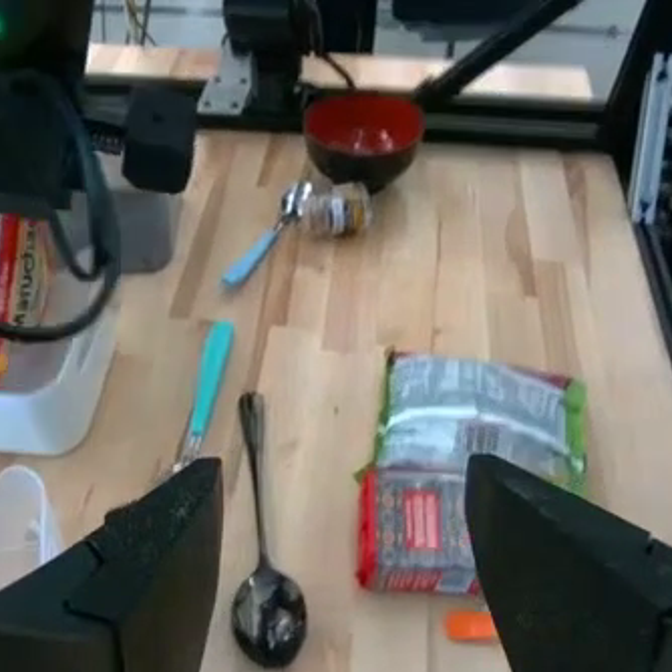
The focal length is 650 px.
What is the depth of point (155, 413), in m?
0.492
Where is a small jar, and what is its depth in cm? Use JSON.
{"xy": [332, 208], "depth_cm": 58.8}
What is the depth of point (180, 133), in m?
0.367
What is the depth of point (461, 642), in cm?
38.6
